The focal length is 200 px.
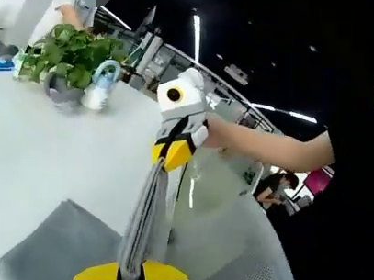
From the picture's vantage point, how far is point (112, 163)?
1.530 feet

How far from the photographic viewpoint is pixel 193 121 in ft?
1.018

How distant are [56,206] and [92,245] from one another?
0.289 feet

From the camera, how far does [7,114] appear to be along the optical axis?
1.067ft

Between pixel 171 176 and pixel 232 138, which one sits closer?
pixel 232 138

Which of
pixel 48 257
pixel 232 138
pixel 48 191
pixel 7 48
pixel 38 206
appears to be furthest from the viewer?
pixel 7 48

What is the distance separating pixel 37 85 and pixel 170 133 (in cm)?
62.1

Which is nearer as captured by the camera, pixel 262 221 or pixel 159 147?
pixel 159 147

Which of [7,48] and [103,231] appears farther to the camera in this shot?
[7,48]

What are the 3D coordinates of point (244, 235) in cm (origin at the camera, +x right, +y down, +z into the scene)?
(11.6, 16.7, 31.9)

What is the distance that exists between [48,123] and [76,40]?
338 millimetres

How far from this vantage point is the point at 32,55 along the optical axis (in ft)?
1.637

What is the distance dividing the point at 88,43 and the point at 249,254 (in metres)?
0.746

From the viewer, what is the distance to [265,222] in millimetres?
318

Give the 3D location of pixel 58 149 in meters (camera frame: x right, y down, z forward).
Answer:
(-0.281, 0.012, 0.367)

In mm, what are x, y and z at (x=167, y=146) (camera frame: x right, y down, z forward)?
(-27, 9, 269)

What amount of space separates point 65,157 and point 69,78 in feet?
1.181

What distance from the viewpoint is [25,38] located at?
1992mm

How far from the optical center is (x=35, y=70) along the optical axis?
1.662 feet

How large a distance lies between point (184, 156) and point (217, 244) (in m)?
0.198

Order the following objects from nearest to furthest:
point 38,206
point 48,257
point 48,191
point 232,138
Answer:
1. point 48,257
2. point 38,206
3. point 48,191
4. point 232,138

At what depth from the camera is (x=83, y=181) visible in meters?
0.338

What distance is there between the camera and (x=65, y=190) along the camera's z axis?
28.5cm
